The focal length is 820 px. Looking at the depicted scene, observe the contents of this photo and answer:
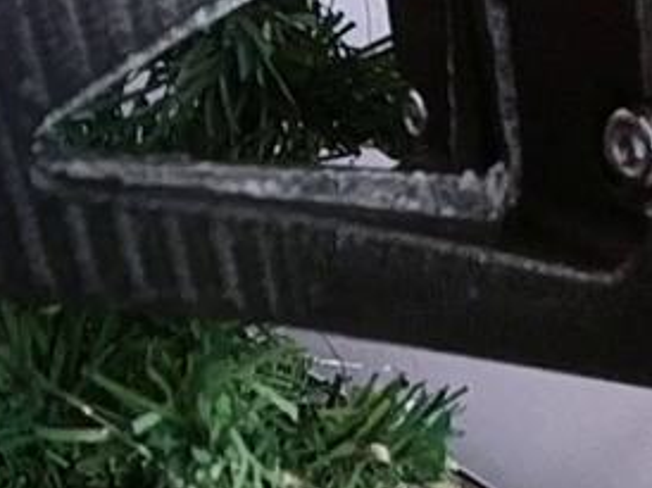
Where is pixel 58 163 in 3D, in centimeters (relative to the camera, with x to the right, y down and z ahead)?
(-2.0, -0.6, 6.0)

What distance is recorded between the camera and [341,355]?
776mm

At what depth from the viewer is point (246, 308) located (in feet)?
0.214

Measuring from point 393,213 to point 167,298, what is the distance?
0.066 feet

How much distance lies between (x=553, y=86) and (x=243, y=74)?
3.59 inches

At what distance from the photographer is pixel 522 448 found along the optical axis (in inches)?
29.31

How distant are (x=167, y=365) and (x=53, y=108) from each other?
0.085 metres

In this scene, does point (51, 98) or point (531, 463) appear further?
point (531, 463)

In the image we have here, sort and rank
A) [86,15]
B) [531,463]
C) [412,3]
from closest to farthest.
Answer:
1. [86,15]
2. [412,3]
3. [531,463]

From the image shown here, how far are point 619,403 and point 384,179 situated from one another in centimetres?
68.4

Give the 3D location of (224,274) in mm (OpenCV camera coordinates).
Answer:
(-8, 2, 64)

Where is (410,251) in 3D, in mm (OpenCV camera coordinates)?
(7, 1, 65)

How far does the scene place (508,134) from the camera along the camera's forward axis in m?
0.077

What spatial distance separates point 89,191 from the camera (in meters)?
0.059

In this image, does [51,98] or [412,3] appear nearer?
[51,98]

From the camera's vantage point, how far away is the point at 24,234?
0.193ft

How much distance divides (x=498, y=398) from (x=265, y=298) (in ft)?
2.325

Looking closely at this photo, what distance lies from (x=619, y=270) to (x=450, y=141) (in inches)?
1.10

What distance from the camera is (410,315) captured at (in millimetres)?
67

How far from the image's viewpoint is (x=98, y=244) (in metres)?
0.061

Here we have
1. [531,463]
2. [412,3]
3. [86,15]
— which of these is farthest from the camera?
[531,463]

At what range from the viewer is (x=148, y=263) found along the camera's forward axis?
6.2cm
